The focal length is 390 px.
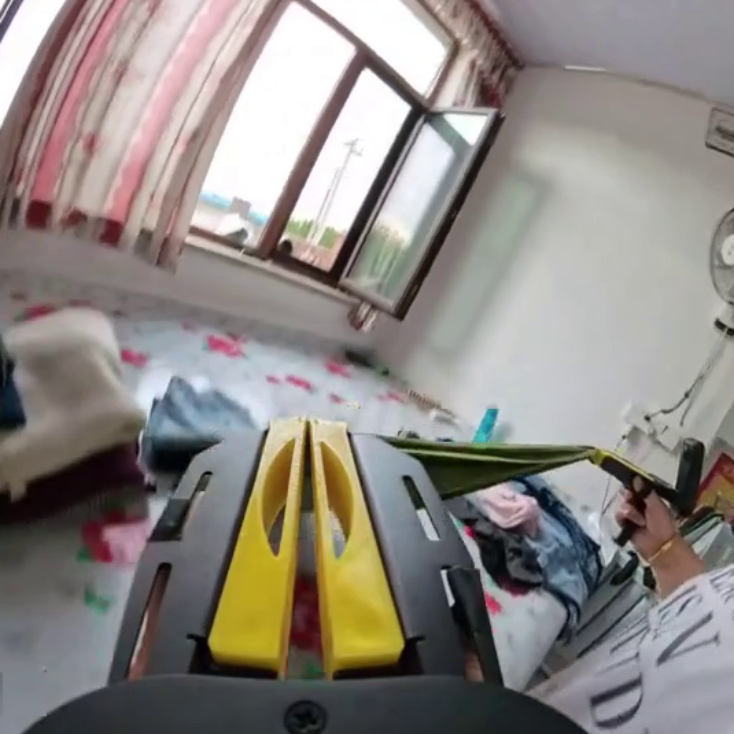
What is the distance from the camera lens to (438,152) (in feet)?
8.02

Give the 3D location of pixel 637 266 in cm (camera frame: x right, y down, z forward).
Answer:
(144.8, -56.6, 179.2)

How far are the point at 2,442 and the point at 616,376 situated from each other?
2.30 m

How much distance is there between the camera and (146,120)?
4.195 feet

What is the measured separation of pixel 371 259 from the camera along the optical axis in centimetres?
257.5

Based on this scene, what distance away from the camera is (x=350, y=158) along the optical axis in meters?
2.34

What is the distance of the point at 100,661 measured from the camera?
0.31 metres

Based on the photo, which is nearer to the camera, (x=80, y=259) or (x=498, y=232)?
(x=80, y=259)

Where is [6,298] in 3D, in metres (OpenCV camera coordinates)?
(-1.283, -0.303, 1.001)

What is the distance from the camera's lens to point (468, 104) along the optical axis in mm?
2245

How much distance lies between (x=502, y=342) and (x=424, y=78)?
1889 millimetres

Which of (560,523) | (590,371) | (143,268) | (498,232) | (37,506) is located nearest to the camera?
(37,506)

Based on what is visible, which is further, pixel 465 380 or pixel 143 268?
pixel 465 380

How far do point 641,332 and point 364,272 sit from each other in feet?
5.63

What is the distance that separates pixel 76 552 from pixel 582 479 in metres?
2.14

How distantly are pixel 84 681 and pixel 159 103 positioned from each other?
188.1 cm

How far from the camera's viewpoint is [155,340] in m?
1.36

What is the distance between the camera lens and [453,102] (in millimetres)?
2284

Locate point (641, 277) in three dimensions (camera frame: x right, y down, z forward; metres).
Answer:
(1.457, -0.505, 1.774)

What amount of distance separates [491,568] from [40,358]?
1169 mm

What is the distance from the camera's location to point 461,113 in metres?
2.19

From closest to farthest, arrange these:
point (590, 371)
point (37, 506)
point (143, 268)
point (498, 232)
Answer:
point (37, 506) → point (143, 268) → point (590, 371) → point (498, 232)
